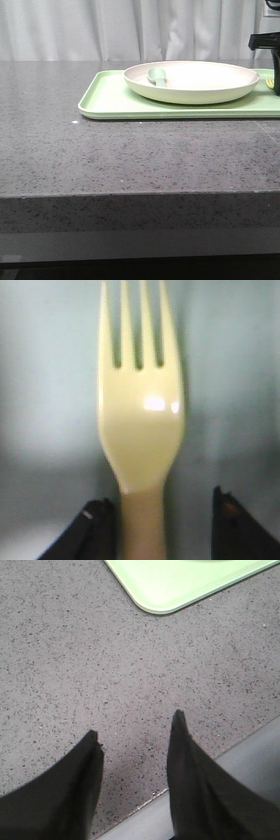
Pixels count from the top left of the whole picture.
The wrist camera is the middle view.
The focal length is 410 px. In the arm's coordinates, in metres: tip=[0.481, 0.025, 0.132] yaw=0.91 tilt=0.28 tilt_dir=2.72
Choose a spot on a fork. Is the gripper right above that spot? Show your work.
Fork: pixel (140, 420)
Spot straight below the gripper: (164, 525)
Offset right in the picture ≈ -0.006 m
Offset up in the picture ≈ 0.032 m
Picture right, in the arm's axes = (cos(yaw), sin(yaw)) = (cos(0.91), sin(0.91)) = (0.614, 0.790)
Picture up, in the arm's axes = (-sin(yaw), cos(yaw)) = (-0.790, 0.614)
Move = offset right · picture right + offset up · picture up = -0.006 · (0.614, 0.790) + 0.032 · (-0.790, 0.614) = (-0.029, 0.015) m
Goal = tip + move = (0.481, 0.025) + (-0.029, 0.015) = (0.452, 0.040) m
Distance to move = √((-0.029)² + 0.015²) = 0.033 m
Lined up (within 0.02 m)? 0.033 ≥ 0.02, so no
